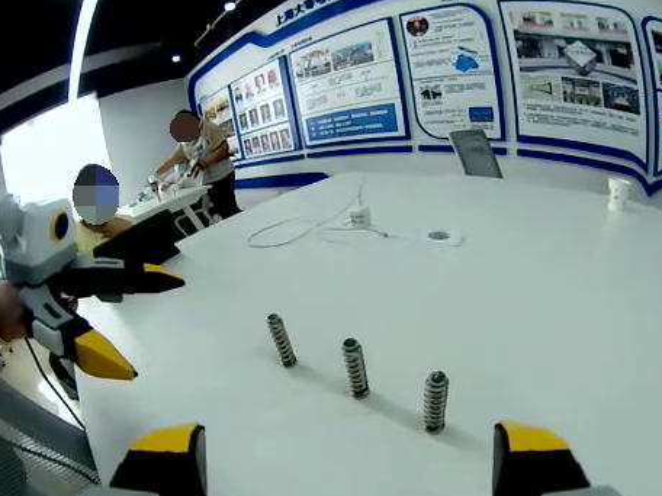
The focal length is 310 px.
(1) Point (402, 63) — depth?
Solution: ~79.2 inches
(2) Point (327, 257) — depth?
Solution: ~20.5 inches
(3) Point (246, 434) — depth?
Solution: ~8.4 inches
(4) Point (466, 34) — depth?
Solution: ~62.5 inches
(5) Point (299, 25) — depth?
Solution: ~94.6 inches
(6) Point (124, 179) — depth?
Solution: ~149.3 inches
